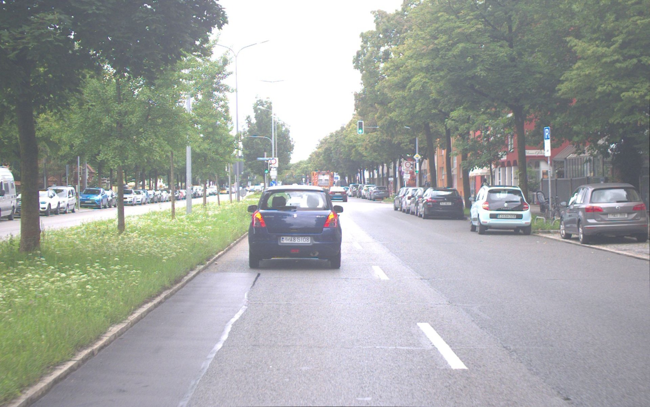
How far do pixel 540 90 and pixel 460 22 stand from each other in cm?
723

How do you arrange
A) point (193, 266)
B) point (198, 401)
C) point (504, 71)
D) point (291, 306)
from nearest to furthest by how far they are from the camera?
point (198, 401) < point (291, 306) < point (193, 266) < point (504, 71)

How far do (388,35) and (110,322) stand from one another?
63.7 metres

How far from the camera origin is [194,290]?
16.2 metres

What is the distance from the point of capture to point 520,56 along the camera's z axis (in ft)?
144

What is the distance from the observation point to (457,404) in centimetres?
797

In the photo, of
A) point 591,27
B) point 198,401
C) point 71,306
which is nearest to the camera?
point 198,401

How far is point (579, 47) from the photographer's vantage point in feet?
154

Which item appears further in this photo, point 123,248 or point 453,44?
point 453,44

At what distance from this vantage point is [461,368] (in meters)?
9.50

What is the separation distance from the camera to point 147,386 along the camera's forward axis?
8.50m

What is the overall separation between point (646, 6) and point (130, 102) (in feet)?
64.3

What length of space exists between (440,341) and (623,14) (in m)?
29.4

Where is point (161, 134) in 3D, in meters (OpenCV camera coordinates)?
(-3.57, -1.43, 25.67)

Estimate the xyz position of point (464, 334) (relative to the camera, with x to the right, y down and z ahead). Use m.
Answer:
(1.44, 1.35, 11.72)

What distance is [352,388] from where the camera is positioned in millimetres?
8622

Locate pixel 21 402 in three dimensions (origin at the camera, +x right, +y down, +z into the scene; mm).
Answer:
(-1938, 1297, 7456)

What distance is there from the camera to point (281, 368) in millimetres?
9453

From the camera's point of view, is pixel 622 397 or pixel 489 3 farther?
pixel 489 3

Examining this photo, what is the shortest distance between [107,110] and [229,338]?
15.1 meters

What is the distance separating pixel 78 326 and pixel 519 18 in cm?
3616

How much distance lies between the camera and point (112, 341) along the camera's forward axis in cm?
1046

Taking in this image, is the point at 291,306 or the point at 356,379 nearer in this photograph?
the point at 356,379
